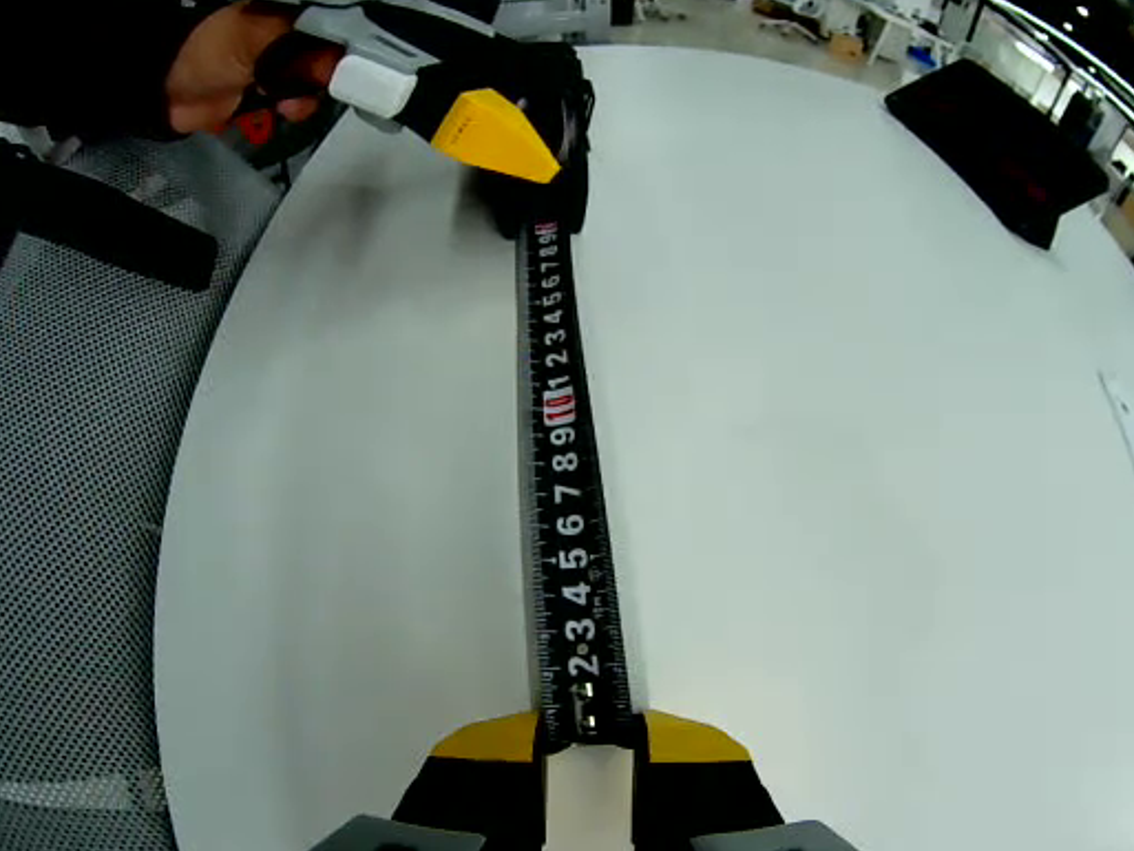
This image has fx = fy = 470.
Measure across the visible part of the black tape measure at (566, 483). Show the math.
Physical span ≈ 2.2 cm
Edge pixels: (525, 489), (600, 480)
Span in pixels = √((600 − 525)² + (489 − 480)²) = 76 px
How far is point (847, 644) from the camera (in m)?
0.132
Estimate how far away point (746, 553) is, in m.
0.144
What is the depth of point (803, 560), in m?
0.143
